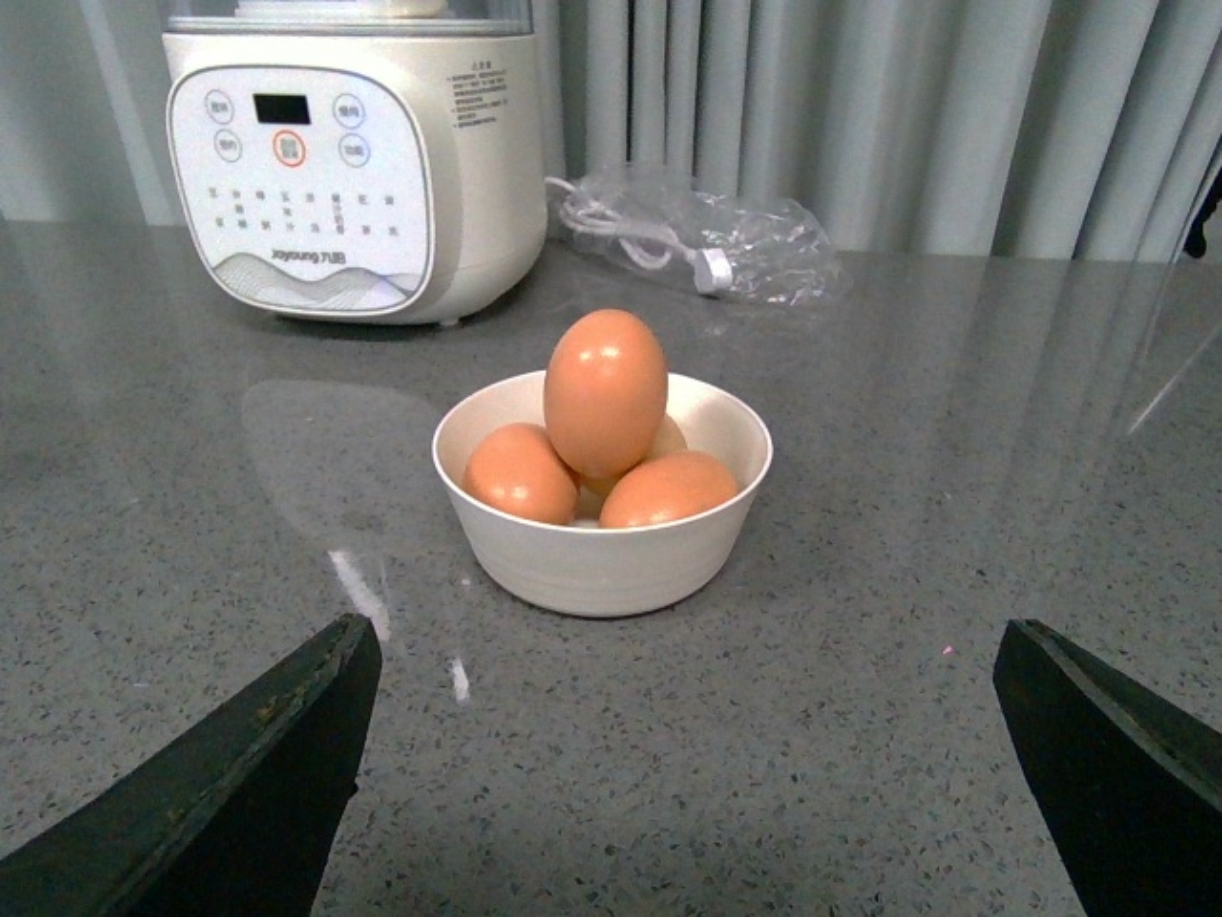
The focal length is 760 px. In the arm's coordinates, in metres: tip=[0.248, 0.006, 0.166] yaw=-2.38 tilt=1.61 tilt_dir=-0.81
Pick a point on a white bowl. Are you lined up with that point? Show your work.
White bowl: at (566, 568)
Where the gripper would land if lowered vertically: below the image
Error right in the image: about -0.025 m
Error up in the image: about 0.118 m
Image right, in the arm's axes = (cos(yaw), sin(yaw)) = (cos(-2.38), sin(-2.38)) = (-0.724, -0.690)
Image up, in the arm's axes = (-sin(yaw), cos(yaw)) = (0.690, -0.724)
Move = error right * image right + error up * image up = -0.025 * (-0.724, -0.690) + 0.118 * (0.690, -0.724) = (0.100, -0.068) m
New position = tip + move = (0.248, 0.006) + (0.100, -0.068) = (0.348, -0.062) m
Length of the move = sqrt(0.100^2 + (-0.068)^2) = 0.121 m
Lined up (within 0.02 m)? 0.121 >= 0.02, so no
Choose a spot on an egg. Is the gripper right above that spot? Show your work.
Egg: at (516, 472)
Where the gripper would land if lowered vertically: below the image
Error right in the image: about -0.043 m
Error up in the image: about 0.158 m
Image right, in the arm's axes = (cos(yaw), sin(yaw)) = (cos(-2.38), sin(-2.38)) = (-0.724, -0.690)
Image up, in the arm's axes = (-sin(yaw), cos(yaw)) = (0.690, -0.724)
Move = error right * image right + error up * image up = -0.043 * (-0.724, -0.690) + 0.158 * (0.690, -0.724) = (0.140, -0.085) m
New position = tip + move = (0.248, 0.006) + (0.140, -0.085) = (0.388, -0.079) m
Length of the move = sqrt(0.140^2 + (-0.085)^2) = 0.164 m
Lined up (within 0.02 m)? 0.164 >= 0.02, so no
